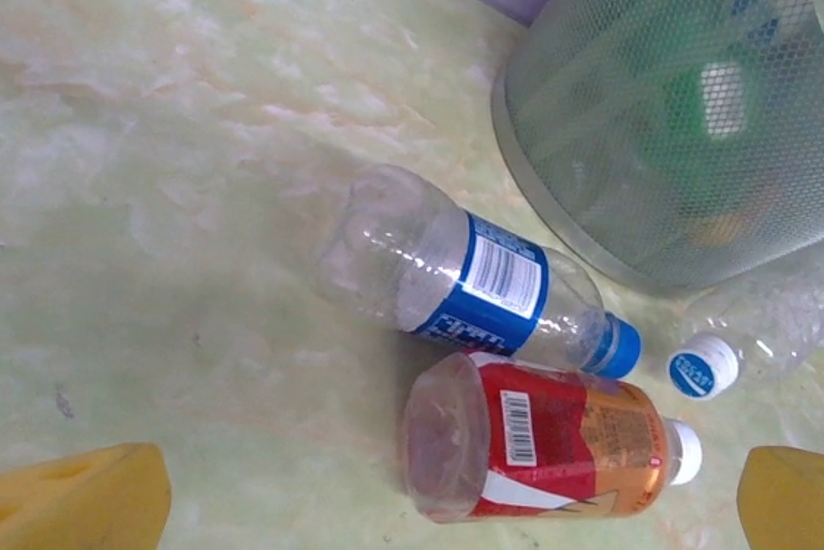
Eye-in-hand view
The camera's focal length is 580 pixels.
If I add a logo on one half, which half makes it overlap the white cap @ (704, 365), right or left?
Answer:
right
Imagine wiping the image blank with a sideways stroke beginning at the right border. Does the blue-white cap @ (616, 354) vanish ahead of the centre point?
Answer:
yes
